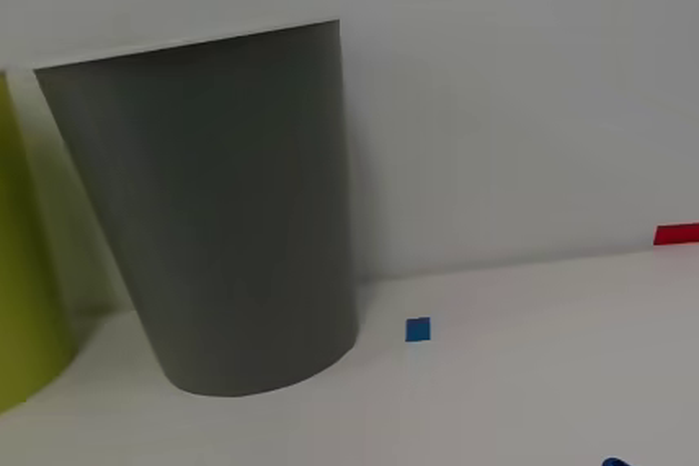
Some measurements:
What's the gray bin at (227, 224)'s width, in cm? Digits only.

16.6

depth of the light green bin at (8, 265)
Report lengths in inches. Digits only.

18.0

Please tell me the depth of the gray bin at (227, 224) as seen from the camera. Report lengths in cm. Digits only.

38.9

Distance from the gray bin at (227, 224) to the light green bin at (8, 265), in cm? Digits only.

18.6

